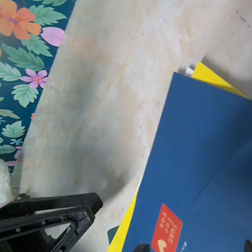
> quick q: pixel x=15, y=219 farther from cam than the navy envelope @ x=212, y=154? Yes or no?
yes
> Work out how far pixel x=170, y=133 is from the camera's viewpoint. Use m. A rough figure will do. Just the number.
0.15
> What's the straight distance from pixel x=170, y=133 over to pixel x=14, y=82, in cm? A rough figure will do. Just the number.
54
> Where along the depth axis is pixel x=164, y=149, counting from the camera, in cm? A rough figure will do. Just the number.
15
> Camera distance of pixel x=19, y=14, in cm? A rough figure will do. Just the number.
48
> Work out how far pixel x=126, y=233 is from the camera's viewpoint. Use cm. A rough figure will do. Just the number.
19
